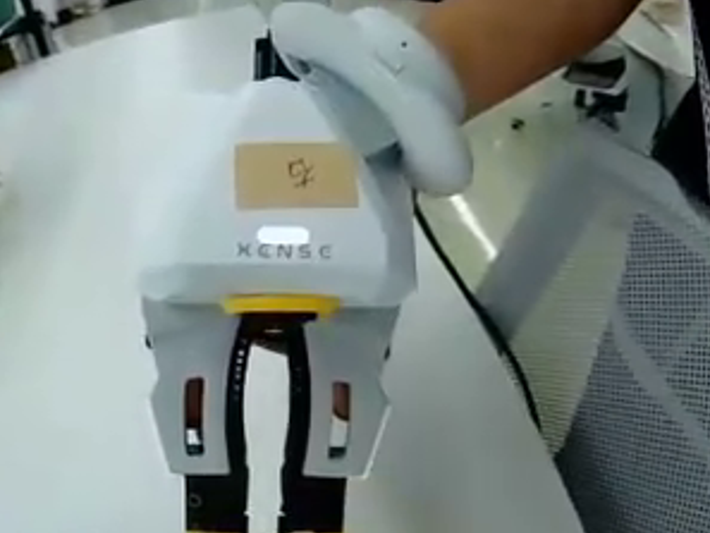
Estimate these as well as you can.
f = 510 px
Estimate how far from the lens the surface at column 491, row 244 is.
1.665 m.
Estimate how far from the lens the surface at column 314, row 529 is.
0.159 m.
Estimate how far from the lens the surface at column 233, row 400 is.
0.162 m.
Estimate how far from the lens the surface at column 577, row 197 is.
0.319 m.
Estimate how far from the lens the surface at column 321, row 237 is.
0.102 m.
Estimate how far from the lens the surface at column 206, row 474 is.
0.156 m.
